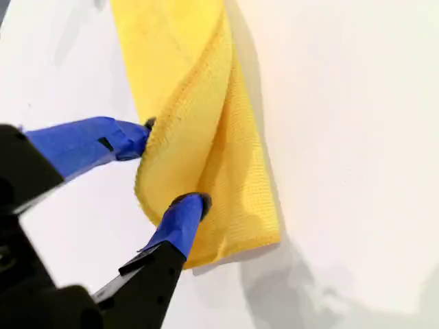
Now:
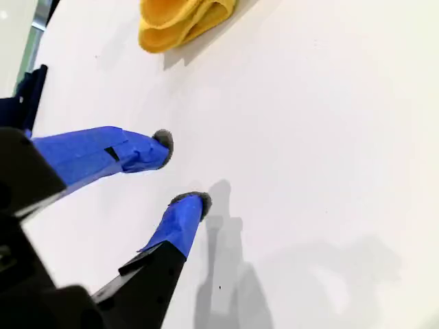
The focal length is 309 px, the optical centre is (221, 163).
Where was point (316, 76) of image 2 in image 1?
[330, 175]
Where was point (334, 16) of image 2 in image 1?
[327, 120]
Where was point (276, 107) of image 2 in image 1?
[301, 206]
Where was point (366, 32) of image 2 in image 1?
[365, 134]
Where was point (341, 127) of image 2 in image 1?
[376, 222]
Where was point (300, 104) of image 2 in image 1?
[324, 202]
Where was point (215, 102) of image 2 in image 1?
hidden
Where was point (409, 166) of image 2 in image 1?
out of view
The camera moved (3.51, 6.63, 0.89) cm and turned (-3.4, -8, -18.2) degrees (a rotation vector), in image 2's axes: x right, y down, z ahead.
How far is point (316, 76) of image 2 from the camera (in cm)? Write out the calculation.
In image 1: (330, 175)
Lens distortion: small
Without the rotation = (330, 175) rotated by (3.4, 8, 18.2) degrees = (373, 200)
Shift in y = 200 - 76 = 124 px
Pixels from centre = 200 - 163 = 37 px
Depth = (focal length * move down - pixels from centre * move ahead) / shift = (309 * 6.63 - 37 * 0.89) / 124 = (2048.67 - 32.93) / 124 = 2015.74 / 124 = 16.3 cm
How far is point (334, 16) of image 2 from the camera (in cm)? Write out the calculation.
In image 1: (327, 120)
Lens distortion: small
Without the rotation = (327, 120) rotated by (3.4, 8, 18.2) degrees = (390, 143)
Shift in y = 143 - 16 = 127 px
Pixels from centre = 143 - 163 = -20 px
Depth = (focal length * move down - pixels from centre * move ahead) / shift = (309 * 6.63 - (-20) * 0.89) / 127 = (2048.67 - (-17.8)) / 127 = 2066.47 / 127 = 16.3 cm
